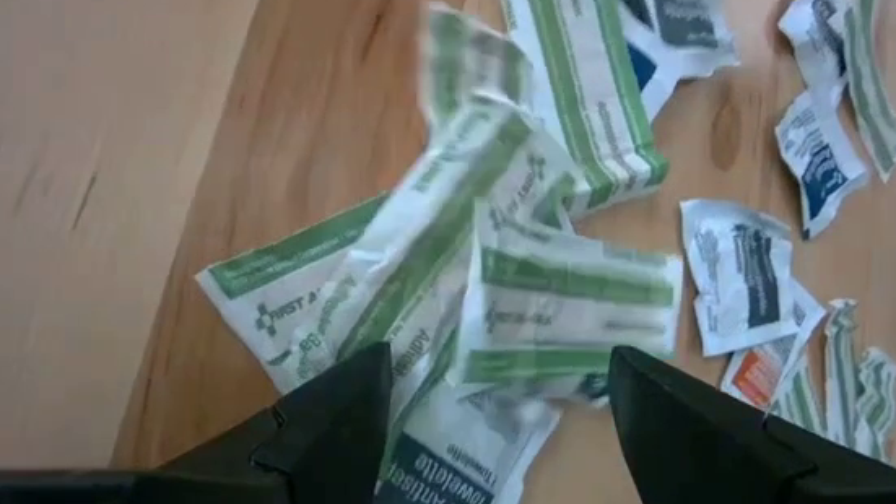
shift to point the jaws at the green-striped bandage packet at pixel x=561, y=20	Right by 0.02 m, then up by 0.07 m.
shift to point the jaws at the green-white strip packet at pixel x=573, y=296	Right by 0.02 m, then up by 0.01 m.
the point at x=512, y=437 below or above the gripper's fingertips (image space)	Below.
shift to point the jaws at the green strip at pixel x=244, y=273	Left by 0.05 m, then up by 0.02 m.
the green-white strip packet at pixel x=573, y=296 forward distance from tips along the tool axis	0.03 m.
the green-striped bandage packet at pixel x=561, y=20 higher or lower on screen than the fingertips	Higher.
